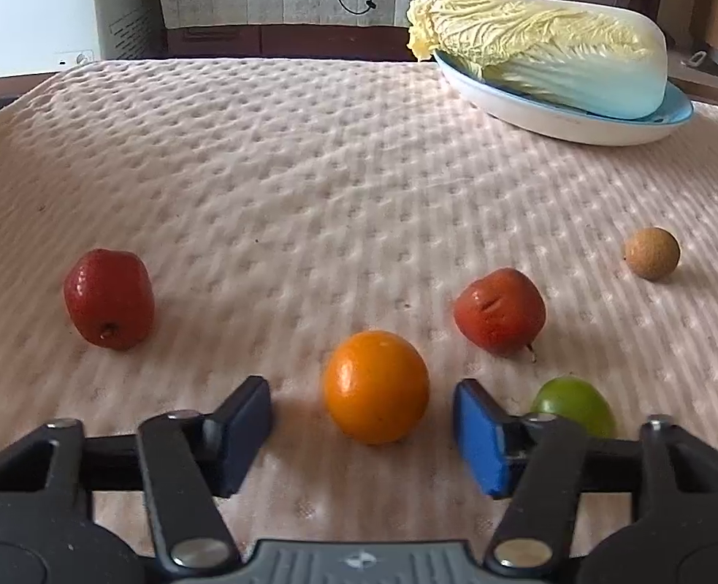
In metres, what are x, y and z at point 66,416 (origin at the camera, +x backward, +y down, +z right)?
(-0.158, 0.042, -0.096)

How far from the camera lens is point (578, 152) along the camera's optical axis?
322mm

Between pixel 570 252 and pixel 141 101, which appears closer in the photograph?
pixel 570 252

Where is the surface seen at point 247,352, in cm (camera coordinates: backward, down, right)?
(-18.7, 2.1, -3.9)

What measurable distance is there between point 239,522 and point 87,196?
19.6 cm

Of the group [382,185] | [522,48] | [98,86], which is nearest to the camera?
[382,185]

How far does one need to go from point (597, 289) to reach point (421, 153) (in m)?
0.14

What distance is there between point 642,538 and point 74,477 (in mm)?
84

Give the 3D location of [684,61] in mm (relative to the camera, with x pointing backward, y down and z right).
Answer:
(-2449, -1260, 1825)

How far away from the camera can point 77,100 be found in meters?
0.36

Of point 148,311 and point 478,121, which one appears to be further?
point 478,121

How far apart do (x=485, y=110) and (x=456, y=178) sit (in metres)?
0.09

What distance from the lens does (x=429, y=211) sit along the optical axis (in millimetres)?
261

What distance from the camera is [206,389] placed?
173mm

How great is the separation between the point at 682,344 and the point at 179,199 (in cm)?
24.1

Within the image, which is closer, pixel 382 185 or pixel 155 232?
pixel 155 232

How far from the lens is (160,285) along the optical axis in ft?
0.69

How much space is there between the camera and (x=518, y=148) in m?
0.32

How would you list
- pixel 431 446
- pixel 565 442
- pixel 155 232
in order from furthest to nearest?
pixel 155 232
pixel 431 446
pixel 565 442

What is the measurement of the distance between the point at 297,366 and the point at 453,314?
58 millimetres

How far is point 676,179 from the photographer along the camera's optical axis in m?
0.31

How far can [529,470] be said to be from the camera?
85 millimetres

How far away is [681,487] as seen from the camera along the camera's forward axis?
0.08m
